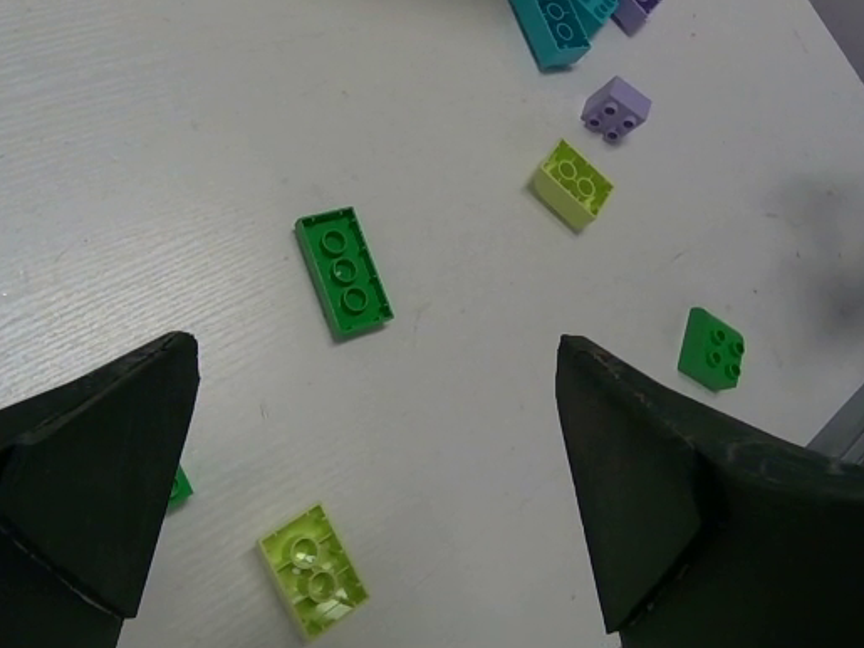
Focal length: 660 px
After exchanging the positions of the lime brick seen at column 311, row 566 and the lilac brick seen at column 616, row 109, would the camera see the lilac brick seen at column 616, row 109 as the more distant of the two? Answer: No
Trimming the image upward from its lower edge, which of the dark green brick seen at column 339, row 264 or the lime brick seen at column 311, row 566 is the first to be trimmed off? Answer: The lime brick
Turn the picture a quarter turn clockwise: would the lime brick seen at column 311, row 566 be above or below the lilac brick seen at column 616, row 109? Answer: Above
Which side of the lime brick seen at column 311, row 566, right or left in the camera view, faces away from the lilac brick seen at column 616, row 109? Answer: Left
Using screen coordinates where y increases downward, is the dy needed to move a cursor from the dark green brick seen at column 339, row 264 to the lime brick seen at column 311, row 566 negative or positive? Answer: Positive
